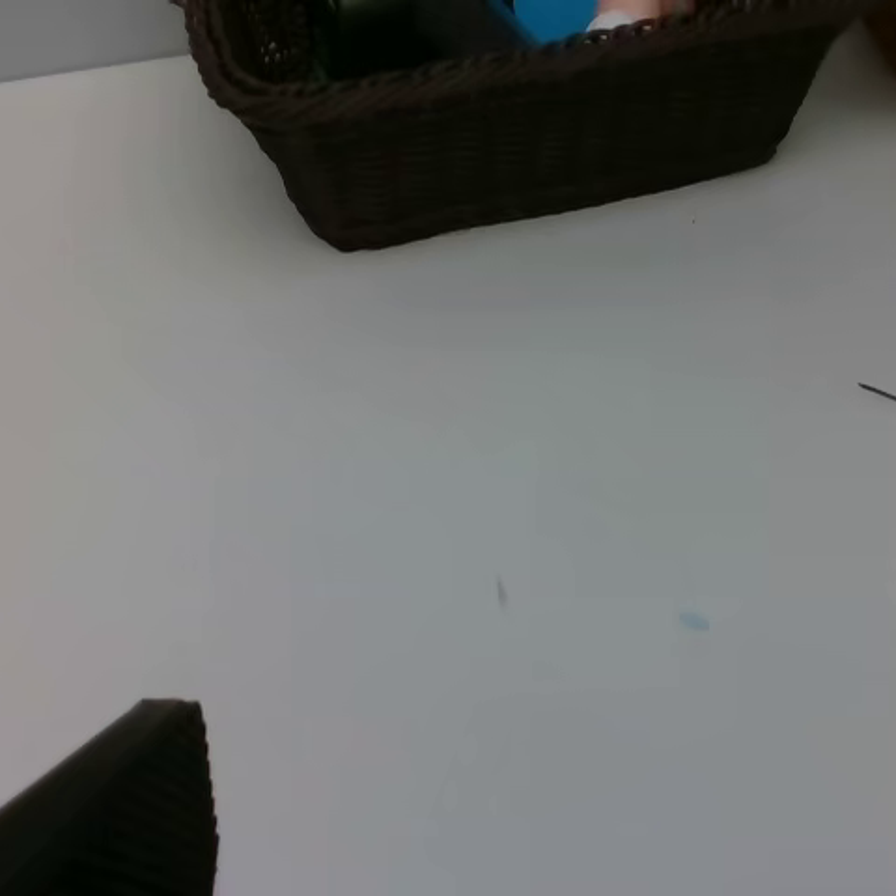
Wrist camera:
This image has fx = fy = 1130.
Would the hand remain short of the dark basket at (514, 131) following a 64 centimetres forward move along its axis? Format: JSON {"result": false}
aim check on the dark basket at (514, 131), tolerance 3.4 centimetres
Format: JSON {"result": true}
